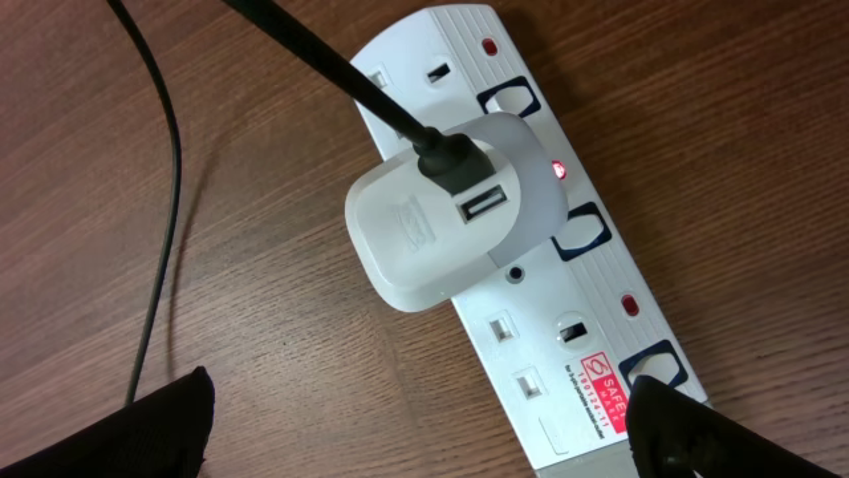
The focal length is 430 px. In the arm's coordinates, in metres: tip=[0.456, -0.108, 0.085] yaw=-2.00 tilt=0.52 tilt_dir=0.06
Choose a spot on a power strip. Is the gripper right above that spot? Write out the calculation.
Power strip: pixel (564, 323)
Spot straight below the gripper: (469, 335)
Error right in the image: about 0.034 m
Error up in the image: about 0.007 m
Image right, in the arm's axes = (cos(yaw), sin(yaw)) = (cos(-2.00), sin(-2.00)) = (-0.416, -0.909)
Image up, in the arm's axes = (-sin(yaw), cos(yaw)) = (0.909, -0.416)
Move = error right * image right + error up * image up = 0.034 * (-0.416, -0.909) + 0.007 * (0.909, -0.416) = (-0.008, -0.034) m
New position = tip + move = (0.456, -0.108) + (-0.008, -0.034) = (0.448, -0.142) m
Length of the move = sqrt((-0.008)^2 + (-0.034)^2) = 0.035 m
Lined up (within 0.02 m)? 0.035 >= 0.02, so no
